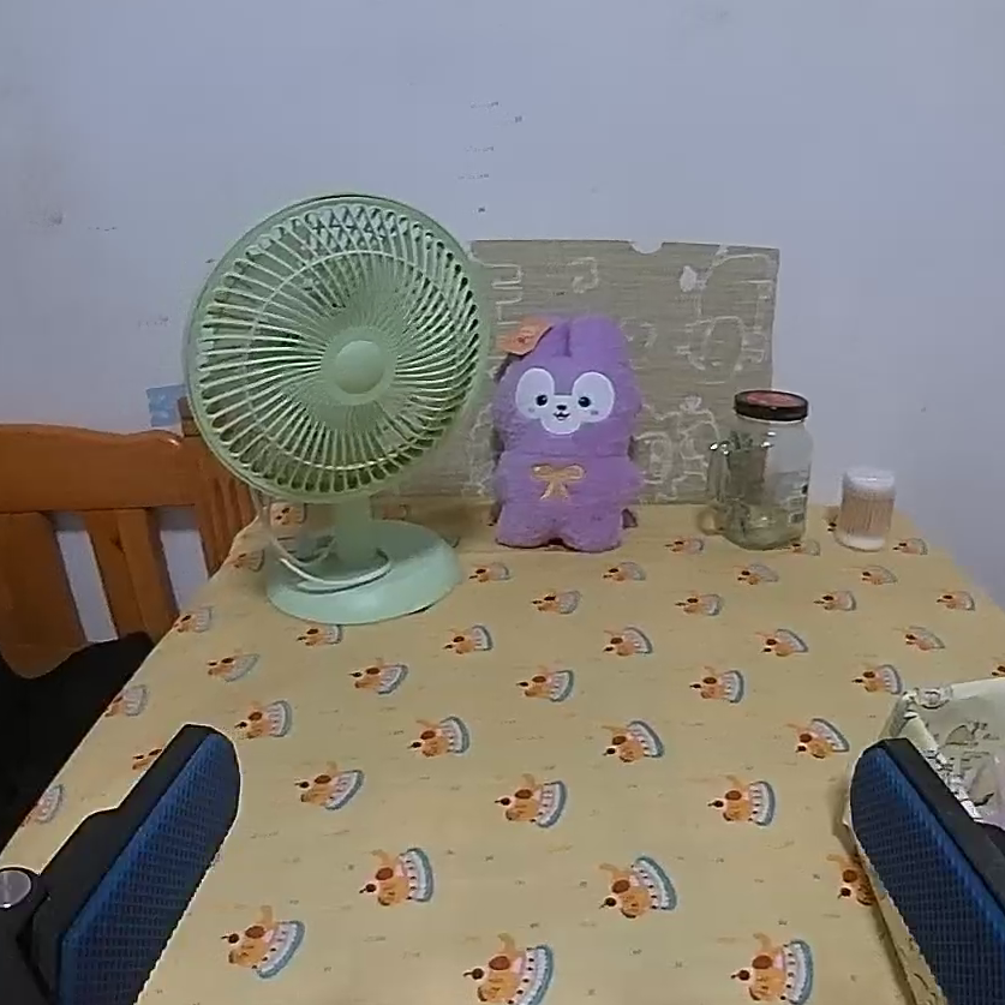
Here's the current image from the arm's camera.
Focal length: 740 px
Query: The yellow-clothed bench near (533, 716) is how far from the fuzzy purple plush rabbit near (566, 436)?
Result: 28.4 centimeters
Query: The fuzzy purple plush rabbit length?
Result: 22.0 centimeters
Query: how wide the fuzzy purple plush rabbit is?
Result: 12.5 centimeters
Query: What depth does the camera see the yellow-clothed bench at?
Result: 45.8 centimeters
Query: Estimate depth: the fuzzy purple plush rabbit.
Result: 65.9 centimeters
